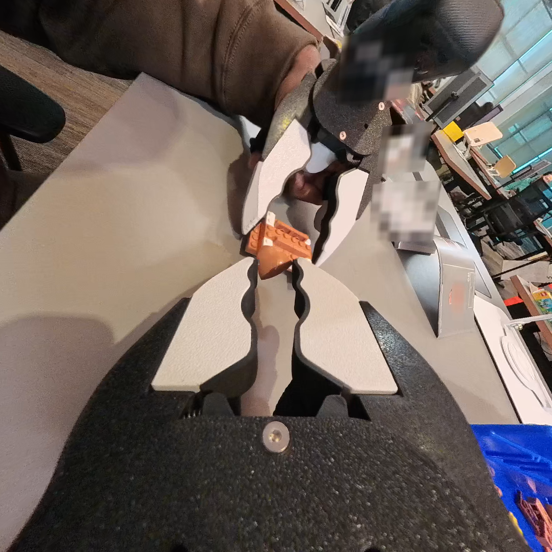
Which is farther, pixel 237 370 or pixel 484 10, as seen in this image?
pixel 484 10

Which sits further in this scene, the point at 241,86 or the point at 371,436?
the point at 241,86

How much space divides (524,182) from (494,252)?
1371mm

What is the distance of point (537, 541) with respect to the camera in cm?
22.3

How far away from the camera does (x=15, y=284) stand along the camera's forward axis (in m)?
0.114

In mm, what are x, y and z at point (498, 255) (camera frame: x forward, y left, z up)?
(4567, -4380, 400)

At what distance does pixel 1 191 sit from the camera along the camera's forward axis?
8.88 inches

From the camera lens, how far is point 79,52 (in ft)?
0.733

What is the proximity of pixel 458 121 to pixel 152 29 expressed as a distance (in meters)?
4.038

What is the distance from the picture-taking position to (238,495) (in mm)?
42

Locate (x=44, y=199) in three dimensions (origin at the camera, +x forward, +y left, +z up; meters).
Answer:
(0.137, 0.137, 0.045)

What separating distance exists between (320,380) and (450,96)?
227.6 cm

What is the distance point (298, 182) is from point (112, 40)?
0.215 m

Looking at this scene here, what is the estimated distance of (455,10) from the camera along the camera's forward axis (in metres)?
0.104

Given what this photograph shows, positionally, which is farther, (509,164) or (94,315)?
(509,164)

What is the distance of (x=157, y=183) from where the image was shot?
183mm

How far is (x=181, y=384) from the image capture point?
0.063 meters

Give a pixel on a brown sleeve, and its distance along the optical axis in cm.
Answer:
[179, 44], 22.3 cm
